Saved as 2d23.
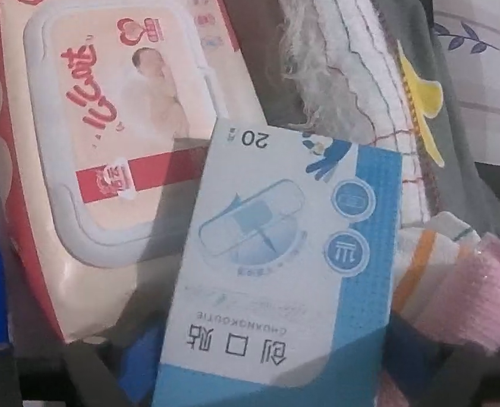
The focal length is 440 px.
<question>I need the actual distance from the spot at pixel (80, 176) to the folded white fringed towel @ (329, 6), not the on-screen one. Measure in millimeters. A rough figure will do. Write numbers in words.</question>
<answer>One hundred thirty-four millimetres</answer>
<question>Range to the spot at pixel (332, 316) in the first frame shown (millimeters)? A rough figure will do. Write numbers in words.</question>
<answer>One hundred twenty-one millimetres</answer>
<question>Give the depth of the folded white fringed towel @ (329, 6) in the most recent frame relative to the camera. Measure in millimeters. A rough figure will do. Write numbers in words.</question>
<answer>One hundred ninety-four millimetres</answer>
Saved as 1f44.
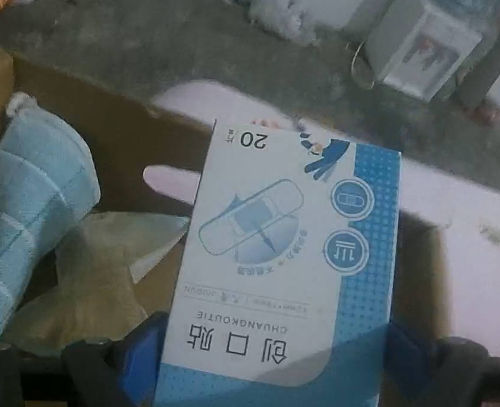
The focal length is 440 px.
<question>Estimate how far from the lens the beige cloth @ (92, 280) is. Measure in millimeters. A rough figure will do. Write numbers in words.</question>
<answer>Two hundred twenty-eight millimetres</answer>
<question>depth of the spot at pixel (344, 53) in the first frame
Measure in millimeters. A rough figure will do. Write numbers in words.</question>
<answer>One hundred eighty-nine millimetres</answer>
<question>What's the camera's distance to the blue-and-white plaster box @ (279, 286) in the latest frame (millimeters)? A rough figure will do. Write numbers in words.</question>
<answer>One hundred twenty-five millimetres</answer>
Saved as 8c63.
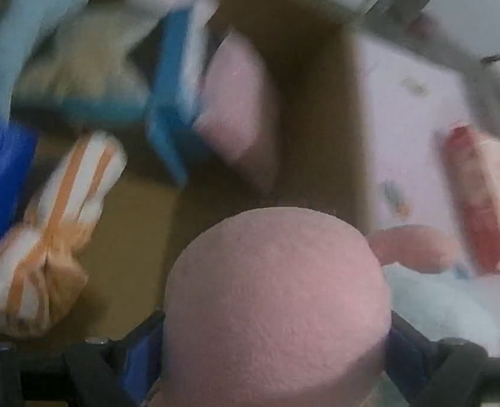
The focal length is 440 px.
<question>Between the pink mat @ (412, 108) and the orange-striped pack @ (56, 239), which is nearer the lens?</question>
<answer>The orange-striped pack</answer>
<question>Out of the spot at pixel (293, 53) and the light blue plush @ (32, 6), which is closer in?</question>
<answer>The light blue plush @ (32, 6)</answer>
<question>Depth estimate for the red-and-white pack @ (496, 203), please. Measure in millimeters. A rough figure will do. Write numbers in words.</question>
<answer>Four hundred sixty-seven millimetres</answer>
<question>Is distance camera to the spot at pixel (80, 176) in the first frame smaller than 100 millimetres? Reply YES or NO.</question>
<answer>NO</answer>
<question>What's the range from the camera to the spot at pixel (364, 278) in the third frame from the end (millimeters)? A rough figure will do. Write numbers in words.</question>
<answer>One hundred twenty-four millimetres</answer>
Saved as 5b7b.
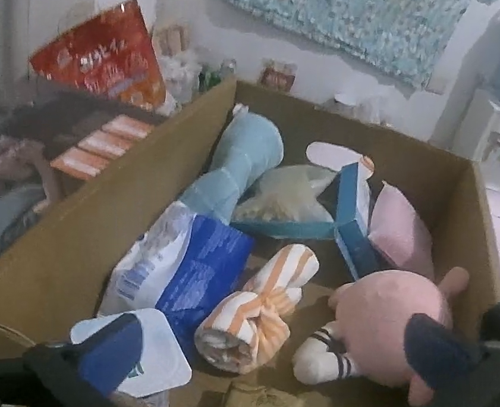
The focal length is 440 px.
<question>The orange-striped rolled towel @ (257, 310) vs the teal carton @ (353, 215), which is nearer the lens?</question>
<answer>The orange-striped rolled towel</answer>
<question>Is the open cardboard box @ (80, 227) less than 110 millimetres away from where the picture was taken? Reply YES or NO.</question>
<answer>NO</answer>
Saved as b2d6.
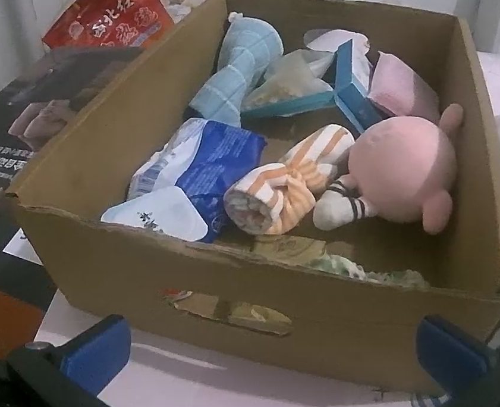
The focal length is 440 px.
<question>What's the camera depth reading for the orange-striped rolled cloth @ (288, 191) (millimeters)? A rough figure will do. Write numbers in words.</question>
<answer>Three hundred fifty-one millimetres</answer>
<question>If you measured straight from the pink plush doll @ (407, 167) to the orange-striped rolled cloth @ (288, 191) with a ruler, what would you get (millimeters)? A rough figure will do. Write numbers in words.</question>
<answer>Ninety-four millimetres</answer>
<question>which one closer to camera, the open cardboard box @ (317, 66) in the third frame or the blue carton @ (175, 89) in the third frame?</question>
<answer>The blue carton</answer>
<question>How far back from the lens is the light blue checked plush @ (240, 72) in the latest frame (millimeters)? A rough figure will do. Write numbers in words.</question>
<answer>Four hundred forty-four millimetres</answer>
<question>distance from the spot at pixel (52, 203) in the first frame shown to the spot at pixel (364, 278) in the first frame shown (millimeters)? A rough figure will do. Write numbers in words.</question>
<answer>One hundred five millimetres</answer>
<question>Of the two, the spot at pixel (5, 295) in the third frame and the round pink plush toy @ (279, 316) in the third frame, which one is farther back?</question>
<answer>The spot at pixel (5, 295) in the third frame</answer>
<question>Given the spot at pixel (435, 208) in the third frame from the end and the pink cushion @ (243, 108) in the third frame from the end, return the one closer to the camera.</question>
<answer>The pink cushion @ (243, 108) in the third frame from the end</answer>
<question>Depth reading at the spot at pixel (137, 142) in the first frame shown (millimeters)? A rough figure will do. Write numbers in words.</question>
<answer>One hundred sixty-two millimetres</answer>
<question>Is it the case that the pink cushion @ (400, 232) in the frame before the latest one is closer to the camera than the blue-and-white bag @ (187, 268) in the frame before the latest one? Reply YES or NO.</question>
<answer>NO</answer>
